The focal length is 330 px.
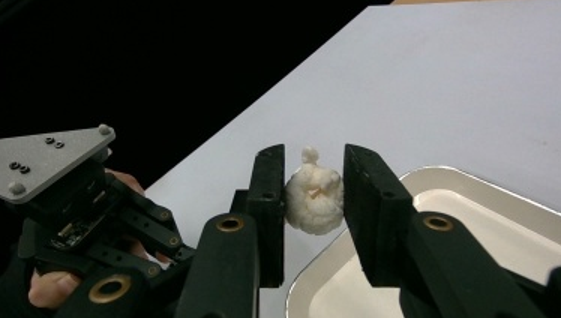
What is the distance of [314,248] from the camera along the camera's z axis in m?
0.25

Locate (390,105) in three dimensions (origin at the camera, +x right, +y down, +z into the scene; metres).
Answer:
(0.111, -0.054, 0.324)

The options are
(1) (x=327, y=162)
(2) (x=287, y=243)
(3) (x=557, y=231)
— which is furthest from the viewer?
(1) (x=327, y=162)

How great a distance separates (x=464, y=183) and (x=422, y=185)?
30mm

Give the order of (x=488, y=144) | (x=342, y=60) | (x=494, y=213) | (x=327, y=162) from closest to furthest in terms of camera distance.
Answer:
(x=494, y=213), (x=488, y=144), (x=327, y=162), (x=342, y=60)

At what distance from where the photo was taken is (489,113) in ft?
0.82

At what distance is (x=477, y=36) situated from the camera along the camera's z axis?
0.33 meters

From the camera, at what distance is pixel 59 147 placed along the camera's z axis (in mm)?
166

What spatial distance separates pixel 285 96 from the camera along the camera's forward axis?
1.557ft

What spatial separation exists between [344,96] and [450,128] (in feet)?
0.48

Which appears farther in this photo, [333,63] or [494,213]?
[333,63]

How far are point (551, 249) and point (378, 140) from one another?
15.6 centimetres

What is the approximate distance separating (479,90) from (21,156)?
0.32 meters

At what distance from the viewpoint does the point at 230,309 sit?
0.05 meters

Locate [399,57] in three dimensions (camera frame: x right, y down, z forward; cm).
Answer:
(14.1, -12.0, 37.9)

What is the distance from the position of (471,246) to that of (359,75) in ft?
1.21

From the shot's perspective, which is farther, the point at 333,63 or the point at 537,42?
the point at 333,63

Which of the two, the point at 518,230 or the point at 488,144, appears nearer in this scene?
the point at 518,230

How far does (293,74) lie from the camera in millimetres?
521

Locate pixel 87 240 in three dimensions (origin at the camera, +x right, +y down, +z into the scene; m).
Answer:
(-0.115, 0.049, 0.198)

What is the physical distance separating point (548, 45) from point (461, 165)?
0.464 ft

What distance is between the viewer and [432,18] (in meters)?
0.40

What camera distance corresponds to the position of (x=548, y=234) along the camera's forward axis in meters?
0.17
